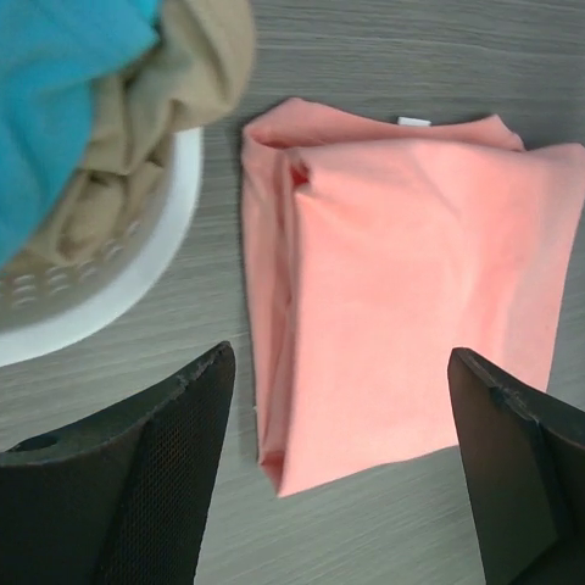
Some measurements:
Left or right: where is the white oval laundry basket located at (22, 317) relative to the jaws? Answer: Relative to the end effector, the white oval laundry basket located at (22, 317) falls on the left.
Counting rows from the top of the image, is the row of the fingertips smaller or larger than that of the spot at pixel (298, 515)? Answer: The row number is smaller for the fingertips.
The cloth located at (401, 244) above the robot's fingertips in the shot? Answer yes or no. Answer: Yes.
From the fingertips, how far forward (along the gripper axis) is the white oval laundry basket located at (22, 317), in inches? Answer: The gripper's remaining advance to be level with the white oval laundry basket located at (22, 317) is 0.5in.
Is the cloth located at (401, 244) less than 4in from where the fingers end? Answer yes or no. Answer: no
